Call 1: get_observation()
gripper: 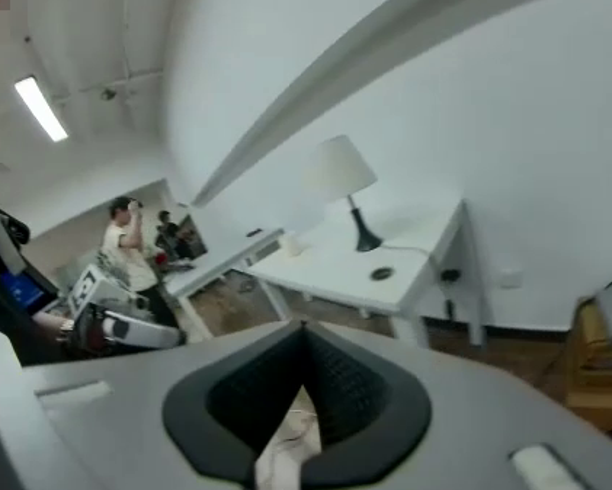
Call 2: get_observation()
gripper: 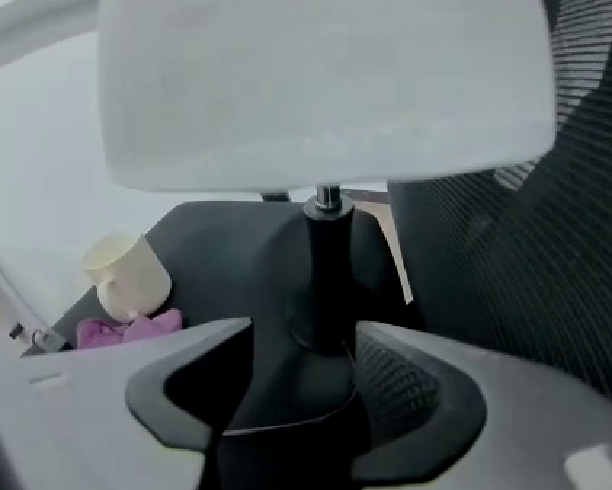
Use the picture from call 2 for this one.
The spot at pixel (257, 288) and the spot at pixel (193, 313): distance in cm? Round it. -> 9 cm
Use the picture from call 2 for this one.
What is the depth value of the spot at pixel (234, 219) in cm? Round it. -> 37 cm
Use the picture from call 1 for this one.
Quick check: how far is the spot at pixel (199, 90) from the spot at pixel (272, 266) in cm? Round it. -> 164 cm
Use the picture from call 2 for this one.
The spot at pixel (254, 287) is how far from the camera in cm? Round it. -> 27 cm
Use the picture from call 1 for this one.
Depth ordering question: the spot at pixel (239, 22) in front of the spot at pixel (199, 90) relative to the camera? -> Yep
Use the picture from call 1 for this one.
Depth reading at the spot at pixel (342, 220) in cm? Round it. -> 117 cm
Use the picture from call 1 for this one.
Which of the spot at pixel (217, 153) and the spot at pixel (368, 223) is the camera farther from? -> The spot at pixel (217, 153)
